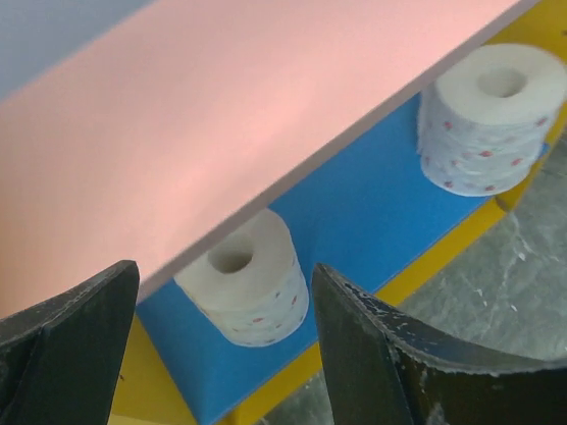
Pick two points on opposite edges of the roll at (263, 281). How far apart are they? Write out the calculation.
Real size ≈ 9.2 cm
Endpoints: (211, 321), (296, 257)
Apparent size = √((296 - 211)² + (321 - 257)²) = 106 px
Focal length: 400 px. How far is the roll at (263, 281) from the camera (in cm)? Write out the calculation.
Distance from the camera = focal length · real size / apparent size = 400 · 9.2 / 106 = 34.7 cm
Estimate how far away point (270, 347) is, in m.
0.409
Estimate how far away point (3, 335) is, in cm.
7.9
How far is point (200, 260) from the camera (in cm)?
34.9
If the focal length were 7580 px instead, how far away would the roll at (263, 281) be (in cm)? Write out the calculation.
Distance from the camera = focal length · real size / apparent size = 7580 · 9.2 / 106 = 657.9 cm
